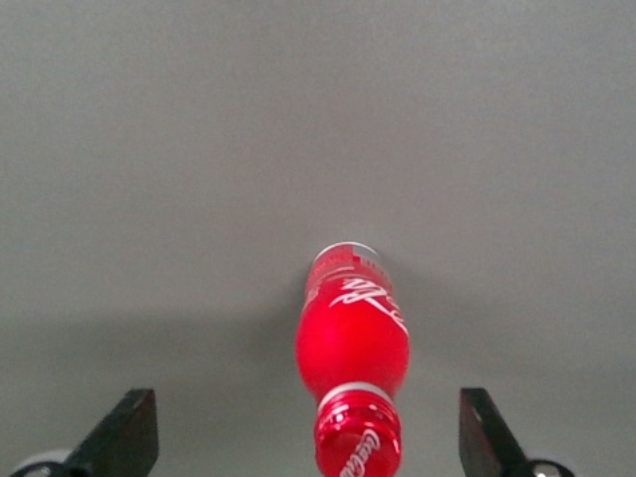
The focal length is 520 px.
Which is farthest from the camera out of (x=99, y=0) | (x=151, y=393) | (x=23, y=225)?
(x=23, y=225)

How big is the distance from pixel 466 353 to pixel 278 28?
0.241m

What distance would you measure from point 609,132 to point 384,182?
145 millimetres

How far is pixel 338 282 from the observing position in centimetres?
24.5

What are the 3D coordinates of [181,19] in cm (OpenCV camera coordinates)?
(-8.1, -13.0, 30.2)

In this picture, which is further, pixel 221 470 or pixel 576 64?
pixel 221 470

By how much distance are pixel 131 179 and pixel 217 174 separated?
0.176ft

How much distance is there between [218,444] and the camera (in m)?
0.363

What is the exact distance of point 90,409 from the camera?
35.9cm

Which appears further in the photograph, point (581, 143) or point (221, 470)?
point (221, 470)

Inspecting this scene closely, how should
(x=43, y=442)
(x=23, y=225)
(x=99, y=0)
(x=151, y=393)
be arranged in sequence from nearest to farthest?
(x=151, y=393) < (x=99, y=0) < (x=23, y=225) < (x=43, y=442)

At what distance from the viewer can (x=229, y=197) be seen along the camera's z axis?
325 millimetres

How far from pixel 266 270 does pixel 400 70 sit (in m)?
0.150

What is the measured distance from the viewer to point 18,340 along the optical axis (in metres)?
0.349

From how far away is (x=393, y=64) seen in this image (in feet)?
1.002

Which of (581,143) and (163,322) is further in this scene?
(163,322)

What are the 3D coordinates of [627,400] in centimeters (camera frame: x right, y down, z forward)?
(21.5, 11.2, 35.1)

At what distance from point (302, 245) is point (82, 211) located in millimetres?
141

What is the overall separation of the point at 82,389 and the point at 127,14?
246 millimetres

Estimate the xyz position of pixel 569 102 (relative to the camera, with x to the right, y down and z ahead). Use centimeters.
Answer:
(15.5, -8.4, 30.8)

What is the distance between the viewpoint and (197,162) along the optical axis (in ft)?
1.052

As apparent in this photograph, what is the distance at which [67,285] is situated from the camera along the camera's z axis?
340 millimetres

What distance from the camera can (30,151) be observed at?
0.321 meters
